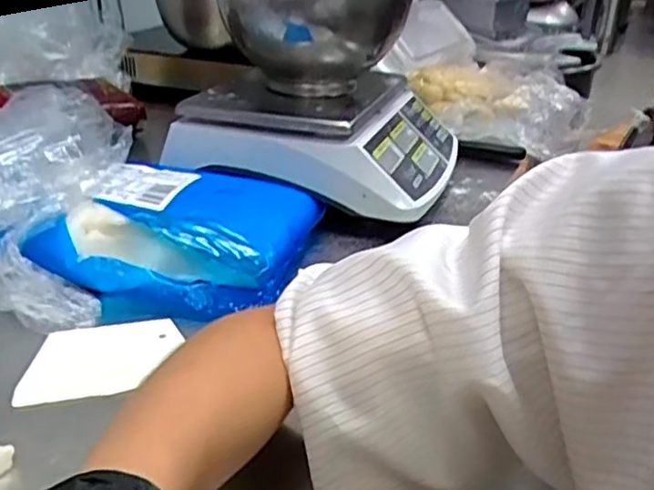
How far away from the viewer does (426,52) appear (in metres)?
1.39

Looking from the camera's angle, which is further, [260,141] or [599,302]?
[260,141]

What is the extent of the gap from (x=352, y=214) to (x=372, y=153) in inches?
2.51

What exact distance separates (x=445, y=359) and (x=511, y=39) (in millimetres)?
1591

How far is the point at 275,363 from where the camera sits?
343 mm

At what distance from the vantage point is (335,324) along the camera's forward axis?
345 mm

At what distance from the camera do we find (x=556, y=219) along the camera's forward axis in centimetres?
29.9

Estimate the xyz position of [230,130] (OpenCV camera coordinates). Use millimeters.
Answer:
(-98, -116, 680)

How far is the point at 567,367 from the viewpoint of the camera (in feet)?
0.92

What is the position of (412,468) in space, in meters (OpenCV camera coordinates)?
(0.043, 0.114, 0.340)

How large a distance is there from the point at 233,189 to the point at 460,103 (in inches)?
18.19

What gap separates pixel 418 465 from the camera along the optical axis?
1.113 ft

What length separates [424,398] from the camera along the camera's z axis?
332 millimetres

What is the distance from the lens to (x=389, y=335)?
0.33 meters

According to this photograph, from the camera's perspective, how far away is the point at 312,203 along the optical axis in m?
0.66

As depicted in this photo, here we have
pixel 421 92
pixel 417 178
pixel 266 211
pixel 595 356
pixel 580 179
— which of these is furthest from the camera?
pixel 421 92

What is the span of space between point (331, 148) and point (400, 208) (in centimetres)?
9.0

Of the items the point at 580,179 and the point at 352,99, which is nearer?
the point at 580,179

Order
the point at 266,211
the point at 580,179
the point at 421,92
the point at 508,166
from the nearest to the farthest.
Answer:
the point at 580,179
the point at 266,211
the point at 508,166
the point at 421,92

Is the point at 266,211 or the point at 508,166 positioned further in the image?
the point at 508,166

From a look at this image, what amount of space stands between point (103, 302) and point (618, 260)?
408 millimetres

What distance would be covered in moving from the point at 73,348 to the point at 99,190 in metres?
0.16

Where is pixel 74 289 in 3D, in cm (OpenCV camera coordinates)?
(-19.6, 3.4, 51.7)
